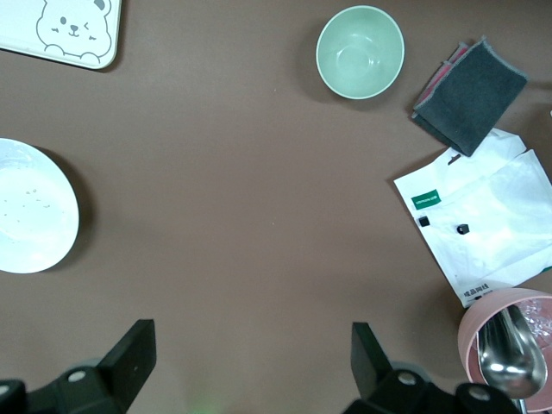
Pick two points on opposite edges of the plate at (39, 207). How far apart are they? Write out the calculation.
Real size ≈ 20.2 cm
Edges: (39, 151), (39, 271)
Size in pixels = 271 - 151 = 120 px
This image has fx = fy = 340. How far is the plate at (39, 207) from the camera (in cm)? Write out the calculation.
Depth = focal length · real size / size in pixels = 340 · 20.2 / 120 = 57.2 cm
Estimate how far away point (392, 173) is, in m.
0.542
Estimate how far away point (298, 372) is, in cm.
62.3
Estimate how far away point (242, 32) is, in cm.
50.4
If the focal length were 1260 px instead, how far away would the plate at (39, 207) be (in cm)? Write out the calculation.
Depth = focal length · real size / size in pixels = 1260 · 20.2 / 120 = 212.1 cm
